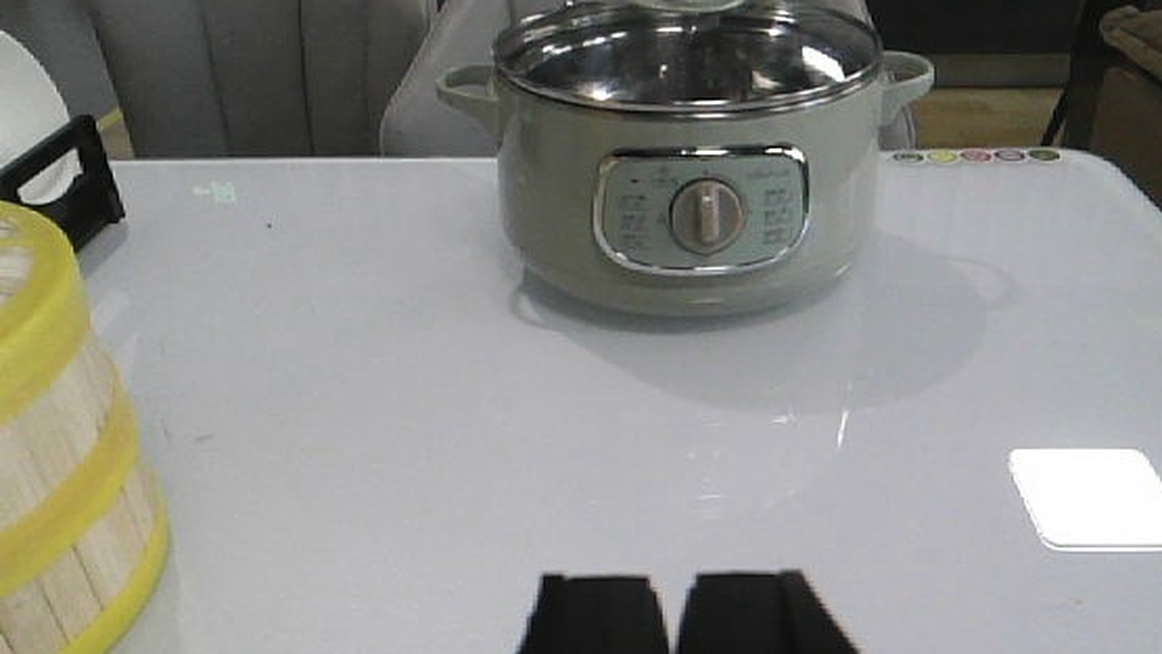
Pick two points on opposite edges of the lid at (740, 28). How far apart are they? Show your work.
Real size ≈ 22.5 cm
Edge pixels: (513, 28), (870, 28)
Apparent size = 870 - 513 = 357 px
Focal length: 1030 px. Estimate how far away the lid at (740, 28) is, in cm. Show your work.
Distance from the camera = focal length · real size / apparent size = 1030 · 22.5 / 357 = 64.9 cm
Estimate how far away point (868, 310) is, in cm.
64.9
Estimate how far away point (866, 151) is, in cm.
61.1
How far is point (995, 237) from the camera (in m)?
0.734
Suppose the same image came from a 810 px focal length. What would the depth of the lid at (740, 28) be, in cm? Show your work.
Distance from the camera = focal length · real size / apparent size = 810 · 22.5 / 357 = 51.1 cm
